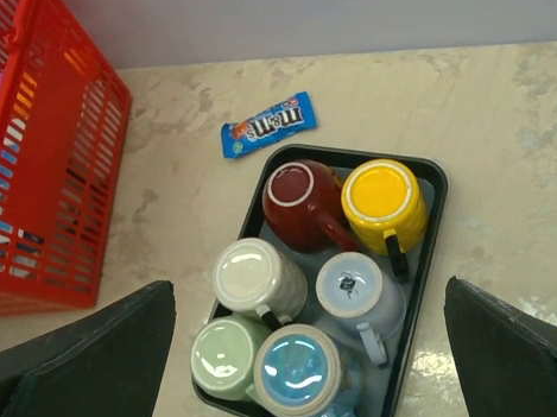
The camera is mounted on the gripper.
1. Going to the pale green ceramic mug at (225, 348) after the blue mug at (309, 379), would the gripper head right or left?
left
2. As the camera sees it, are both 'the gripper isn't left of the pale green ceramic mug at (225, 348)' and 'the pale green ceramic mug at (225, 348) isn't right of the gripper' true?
yes
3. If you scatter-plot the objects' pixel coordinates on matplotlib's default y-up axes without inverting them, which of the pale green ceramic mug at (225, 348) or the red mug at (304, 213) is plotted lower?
the red mug
